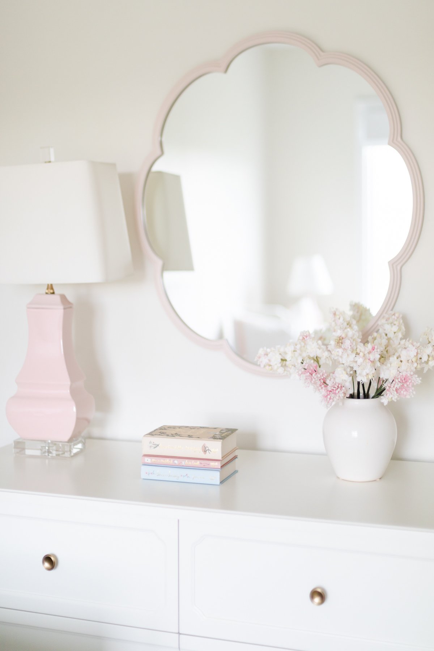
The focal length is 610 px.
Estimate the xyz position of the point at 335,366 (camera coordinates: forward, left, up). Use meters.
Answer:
(1.66, -0.32, -0.11)

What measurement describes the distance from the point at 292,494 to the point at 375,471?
208 mm

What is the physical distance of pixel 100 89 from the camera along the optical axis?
182 centimetres

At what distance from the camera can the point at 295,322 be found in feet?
5.43

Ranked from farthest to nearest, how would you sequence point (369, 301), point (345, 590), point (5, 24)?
point (5, 24)
point (369, 301)
point (345, 590)

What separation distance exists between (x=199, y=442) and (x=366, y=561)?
1.46 ft

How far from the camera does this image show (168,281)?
178 centimetres

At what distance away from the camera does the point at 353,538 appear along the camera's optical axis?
1207mm

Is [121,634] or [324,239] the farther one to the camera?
[324,239]

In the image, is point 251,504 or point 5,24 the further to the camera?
point 5,24

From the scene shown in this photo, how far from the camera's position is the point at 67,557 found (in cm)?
141

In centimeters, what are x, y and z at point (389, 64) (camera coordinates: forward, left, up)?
(157, -44, 67)

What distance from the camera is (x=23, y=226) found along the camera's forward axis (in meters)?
1.52

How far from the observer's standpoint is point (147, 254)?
1.79 meters

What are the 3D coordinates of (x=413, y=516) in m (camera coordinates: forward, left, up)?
(1.22, -0.39, -0.38)

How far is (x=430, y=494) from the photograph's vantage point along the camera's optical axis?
1.34m

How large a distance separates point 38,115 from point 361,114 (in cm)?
98

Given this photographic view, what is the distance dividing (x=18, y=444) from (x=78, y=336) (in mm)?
377

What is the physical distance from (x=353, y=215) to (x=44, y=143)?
3.20 feet

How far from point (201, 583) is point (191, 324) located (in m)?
0.72

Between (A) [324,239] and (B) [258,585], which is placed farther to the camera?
(A) [324,239]

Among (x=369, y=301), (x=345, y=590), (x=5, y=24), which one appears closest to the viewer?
(x=345, y=590)

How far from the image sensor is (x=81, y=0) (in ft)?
5.98
